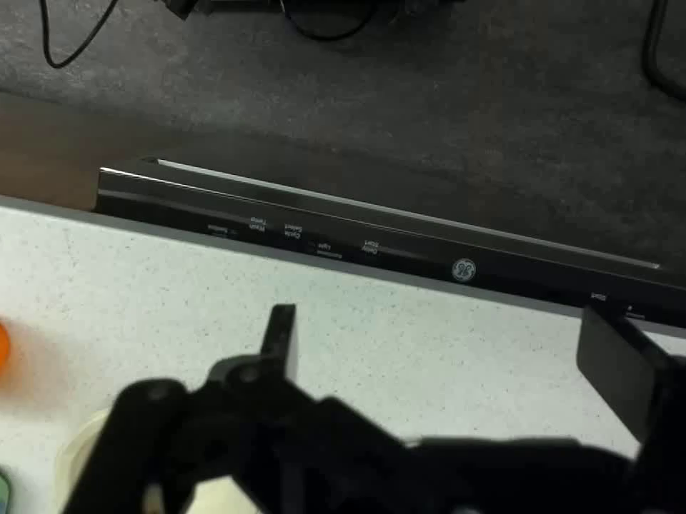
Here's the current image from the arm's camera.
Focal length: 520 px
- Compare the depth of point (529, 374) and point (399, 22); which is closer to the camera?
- point (529, 374)
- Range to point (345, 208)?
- 0.497 m
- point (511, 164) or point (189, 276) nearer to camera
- point (189, 276)
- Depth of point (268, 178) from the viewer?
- 0.589 m
